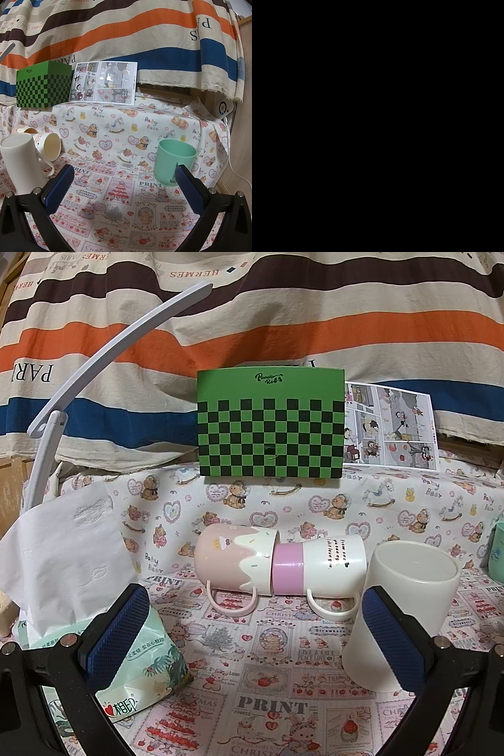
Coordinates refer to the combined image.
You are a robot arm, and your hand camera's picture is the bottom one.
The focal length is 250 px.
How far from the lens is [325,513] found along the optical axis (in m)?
0.322

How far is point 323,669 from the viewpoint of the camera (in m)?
0.181

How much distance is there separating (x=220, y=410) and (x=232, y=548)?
15.8cm

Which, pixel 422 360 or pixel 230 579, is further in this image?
pixel 422 360

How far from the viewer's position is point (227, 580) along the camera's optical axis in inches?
10.84

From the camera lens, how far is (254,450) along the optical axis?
0.951 feet

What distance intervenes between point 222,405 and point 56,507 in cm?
20.9

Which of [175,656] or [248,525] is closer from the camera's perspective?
[175,656]

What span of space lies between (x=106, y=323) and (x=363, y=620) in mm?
510

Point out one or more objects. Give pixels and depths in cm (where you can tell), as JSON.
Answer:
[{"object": "pink mug", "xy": [235, 563], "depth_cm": 27.0}, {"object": "tissue pack", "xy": [131, 662], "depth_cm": 13.3}, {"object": "tall white cup", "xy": [403, 609]}, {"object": "green checkered box", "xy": [271, 422], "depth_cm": 27.7}, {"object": "pink band", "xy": [288, 569]}]

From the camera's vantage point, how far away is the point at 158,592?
1.010 feet

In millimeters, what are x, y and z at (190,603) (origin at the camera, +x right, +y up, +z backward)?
(-74, -119, -280)

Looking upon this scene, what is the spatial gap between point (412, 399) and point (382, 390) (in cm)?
6.4

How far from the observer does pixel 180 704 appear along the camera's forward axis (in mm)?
146

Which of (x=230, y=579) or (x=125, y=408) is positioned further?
(x=125, y=408)

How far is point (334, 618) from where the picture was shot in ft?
0.795

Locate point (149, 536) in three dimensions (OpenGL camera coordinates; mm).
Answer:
(-157, -48, -362)

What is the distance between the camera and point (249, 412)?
276mm
